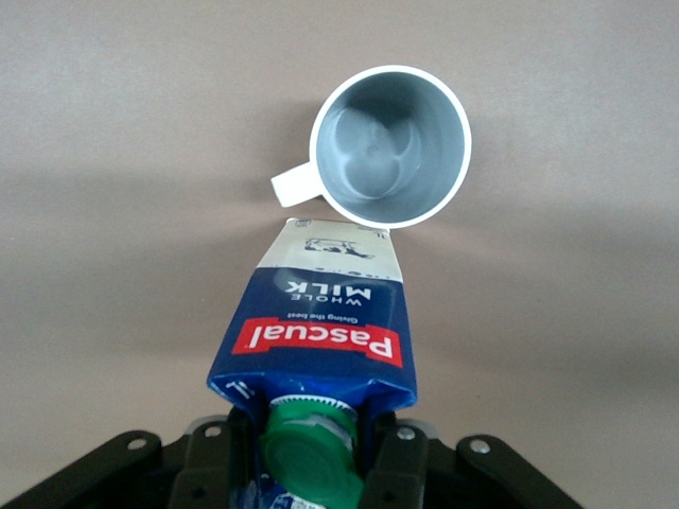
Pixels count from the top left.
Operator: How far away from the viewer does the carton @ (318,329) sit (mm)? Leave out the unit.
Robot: 138
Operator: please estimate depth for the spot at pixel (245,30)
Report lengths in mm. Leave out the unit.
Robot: 279
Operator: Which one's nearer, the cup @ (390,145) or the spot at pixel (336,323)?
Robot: spot at pixel (336,323)
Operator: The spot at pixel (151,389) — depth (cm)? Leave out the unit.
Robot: 34.8
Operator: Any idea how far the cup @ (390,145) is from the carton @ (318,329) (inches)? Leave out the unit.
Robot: 7.9
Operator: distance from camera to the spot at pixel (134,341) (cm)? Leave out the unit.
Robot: 33.6
